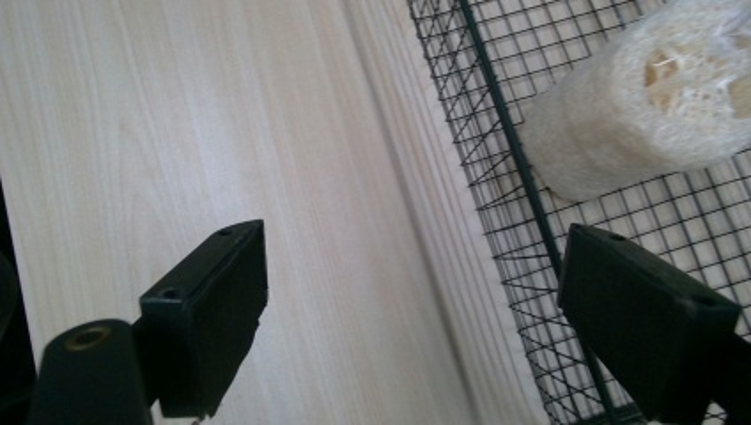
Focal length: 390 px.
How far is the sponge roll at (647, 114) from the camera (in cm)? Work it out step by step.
True size ≈ 5.5 cm
Edges: (624, 30), (664, 172)
Apparent size = sqrt((664 - 624)^2 + (172 - 30)^2) = 148 px
Distance from the camera = focal length * true size / apparent size = 390 * 5.5 / 148 = 14.5 cm
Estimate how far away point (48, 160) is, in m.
0.210
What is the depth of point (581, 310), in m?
0.089
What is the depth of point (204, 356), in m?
0.067
